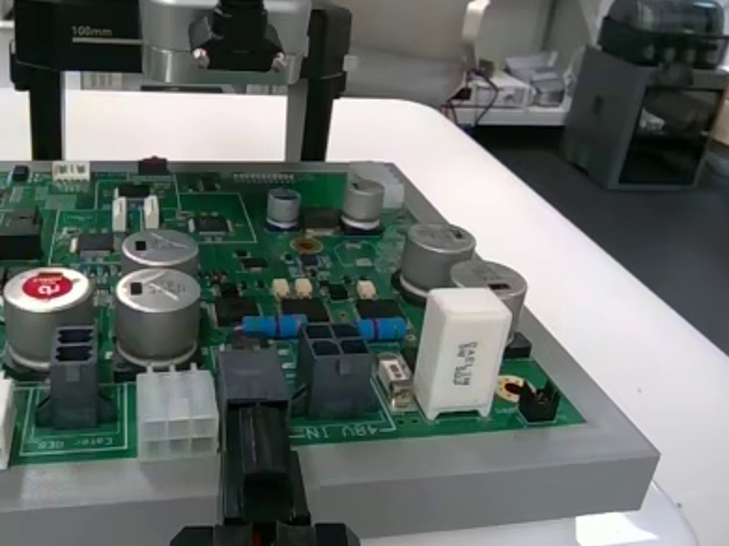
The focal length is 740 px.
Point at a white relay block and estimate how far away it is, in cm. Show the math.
Position in the image: (462, 344)
Opposite edges: (452, 412), (473, 288)
Size in the image = √((473 − 452)² + (412 − 288)²) = 126 px
Real size ≈ 2.5 cm
Depth = focal length × real size ÷ size in the image = 740 × 2.5 ÷ 126 = 14.7 cm
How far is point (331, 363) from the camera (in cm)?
14.0
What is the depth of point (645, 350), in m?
0.453
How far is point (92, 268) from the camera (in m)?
0.194
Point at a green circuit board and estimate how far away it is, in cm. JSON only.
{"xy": [242, 249], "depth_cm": 20.7}
